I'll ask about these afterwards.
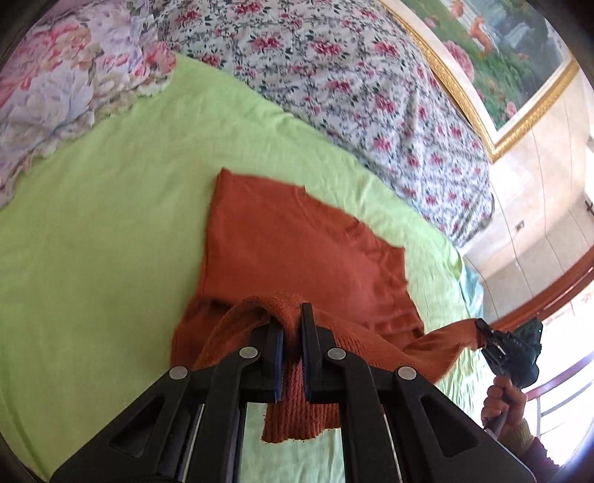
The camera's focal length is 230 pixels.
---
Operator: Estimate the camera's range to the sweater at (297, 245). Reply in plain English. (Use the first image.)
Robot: I'd estimate 355 millimetres.
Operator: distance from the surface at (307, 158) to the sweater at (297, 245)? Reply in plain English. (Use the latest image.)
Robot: I'd say 234 millimetres.
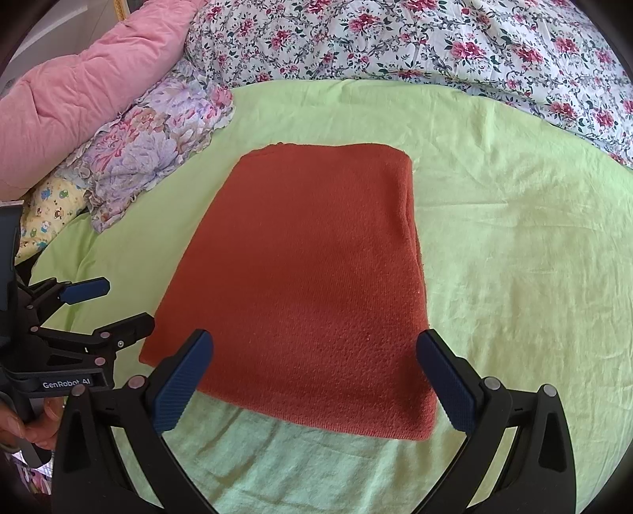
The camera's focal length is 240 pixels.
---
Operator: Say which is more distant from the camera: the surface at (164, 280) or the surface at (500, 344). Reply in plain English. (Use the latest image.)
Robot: The surface at (164, 280), by depth.
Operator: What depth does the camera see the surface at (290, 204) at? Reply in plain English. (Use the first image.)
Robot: I'd say 398 millimetres.
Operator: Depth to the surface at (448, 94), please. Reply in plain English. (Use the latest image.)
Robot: The surface at (448, 94) sits about 264 millimetres away.
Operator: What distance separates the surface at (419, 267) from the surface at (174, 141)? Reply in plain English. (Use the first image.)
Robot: That's roughly 693 millimetres.
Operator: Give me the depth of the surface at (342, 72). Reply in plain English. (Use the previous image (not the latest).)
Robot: Close to 360 millimetres.
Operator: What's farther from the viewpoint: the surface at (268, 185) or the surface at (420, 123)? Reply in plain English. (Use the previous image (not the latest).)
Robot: My answer is the surface at (420, 123).
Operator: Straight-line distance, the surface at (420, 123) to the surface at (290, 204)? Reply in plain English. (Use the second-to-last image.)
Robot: They're about 402 millimetres apart.
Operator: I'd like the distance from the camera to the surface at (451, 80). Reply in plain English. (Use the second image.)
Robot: 261 millimetres from the camera.
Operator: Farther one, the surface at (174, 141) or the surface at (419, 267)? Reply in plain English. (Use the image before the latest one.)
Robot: the surface at (419, 267)
